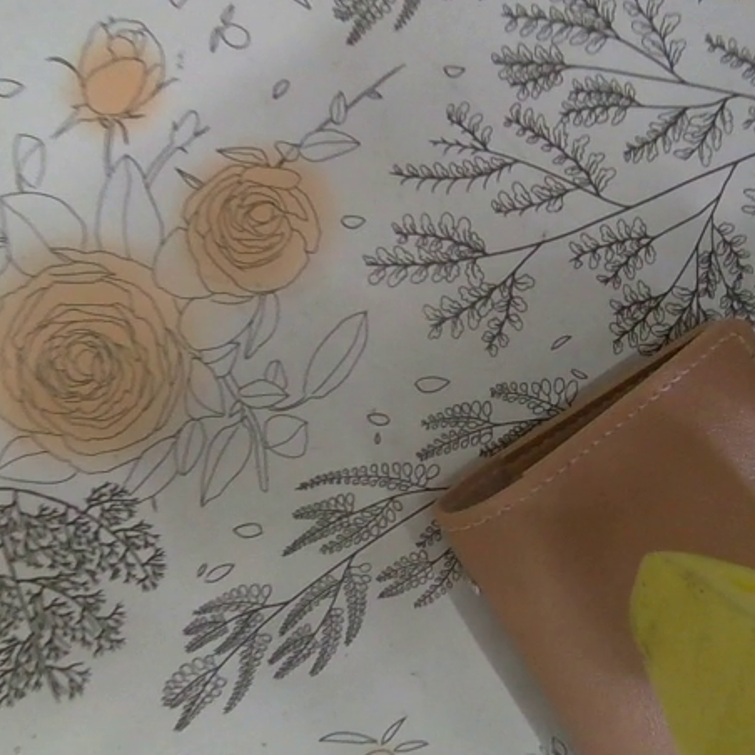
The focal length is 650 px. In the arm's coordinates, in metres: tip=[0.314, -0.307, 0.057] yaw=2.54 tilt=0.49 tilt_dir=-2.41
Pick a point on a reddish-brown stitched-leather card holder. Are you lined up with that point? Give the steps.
Reddish-brown stitched-leather card holder: pixel (695, 455)
Spot straight below the gripper: (282, 528)
Offset right in the picture ≈ 0.079 m
Offset up in the picture ≈ 0.014 m
Picture right, in the arm's axes = (cos(yaw), sin(yaw)) = (cos(2.54), sin(2.54)) = (-0.824, 0.566)
Picture up, in the arm's axes = (-sin(yaw), cos(yaw)) = (-0.566, -0.824)
Move = offset right × picture right + offset up × picture up = 0.079 × (-0.824, 0.566) + 0.014 × (-0.566, -0.824) = (-0.073, 0.033) m
Goal = tip + move = (0.314, -0.307) + (-0.073, 0.033) = (0.241, -0.274) m
Length of the move = √((-0.073)² + 0.033²) = 0.080 m
Lined up (within 0.02 m)? 0.080 ≥ 0.02, so no
